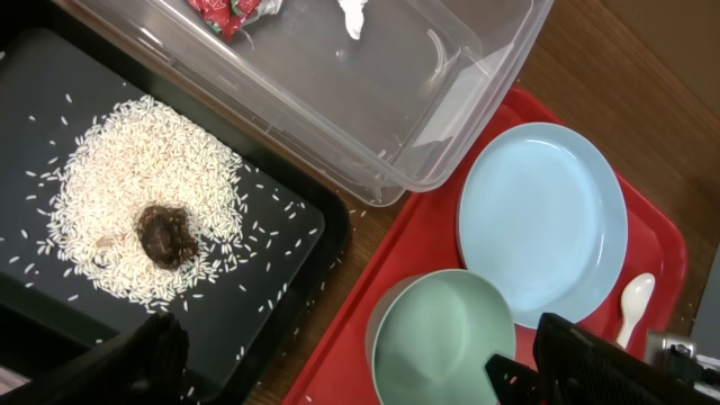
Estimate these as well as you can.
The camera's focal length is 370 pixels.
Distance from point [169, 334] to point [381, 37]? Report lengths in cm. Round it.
around 29 centimetres
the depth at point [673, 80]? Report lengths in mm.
around 414 millimetres
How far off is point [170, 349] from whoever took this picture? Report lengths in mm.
around 89 millimetres
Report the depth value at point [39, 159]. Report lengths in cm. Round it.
around 24 centimetres
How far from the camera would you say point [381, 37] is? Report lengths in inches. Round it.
around 12 inches
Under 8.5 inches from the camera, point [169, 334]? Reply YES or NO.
YES
